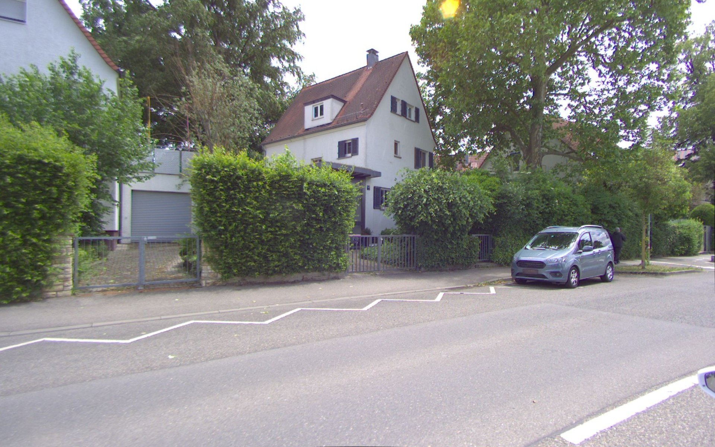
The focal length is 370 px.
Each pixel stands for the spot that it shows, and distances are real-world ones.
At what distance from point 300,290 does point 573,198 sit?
550 inches

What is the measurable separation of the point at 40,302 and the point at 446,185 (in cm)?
1086

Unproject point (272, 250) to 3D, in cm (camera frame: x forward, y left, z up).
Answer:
(966, 230, -61)

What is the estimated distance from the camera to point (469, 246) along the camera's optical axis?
44.8ft

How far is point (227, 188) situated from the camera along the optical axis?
892 centimetres

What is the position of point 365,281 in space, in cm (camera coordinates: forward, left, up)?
(1037, -16, -151)

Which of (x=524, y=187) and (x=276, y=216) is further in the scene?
(x=524, y=187)

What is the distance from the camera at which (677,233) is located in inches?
970

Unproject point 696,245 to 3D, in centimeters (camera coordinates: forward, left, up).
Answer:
(2631, -2413, -133)

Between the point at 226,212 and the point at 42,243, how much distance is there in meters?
3.51

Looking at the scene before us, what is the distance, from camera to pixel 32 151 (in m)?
6.95

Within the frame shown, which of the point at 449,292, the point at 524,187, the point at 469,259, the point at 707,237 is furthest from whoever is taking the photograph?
the point at 707,237

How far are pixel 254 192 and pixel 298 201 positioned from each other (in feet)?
4.08

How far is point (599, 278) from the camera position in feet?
39.0

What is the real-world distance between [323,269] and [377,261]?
1923mm

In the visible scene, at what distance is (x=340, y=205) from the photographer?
10.6 m

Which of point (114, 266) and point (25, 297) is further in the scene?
point (114, 266)

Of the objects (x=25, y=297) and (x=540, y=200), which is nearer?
(x=25, y=297)

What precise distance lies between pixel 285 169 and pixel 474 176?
8977 millimetres

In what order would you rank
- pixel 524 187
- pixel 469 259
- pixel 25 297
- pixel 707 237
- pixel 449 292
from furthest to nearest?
pixel 707 237, pixel 524 187, pixel 469 259, pixel 449 292, pixel 25 297

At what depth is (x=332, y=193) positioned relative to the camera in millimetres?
10269

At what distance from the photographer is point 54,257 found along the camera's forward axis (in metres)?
7.28

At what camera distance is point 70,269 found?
772 centimetres
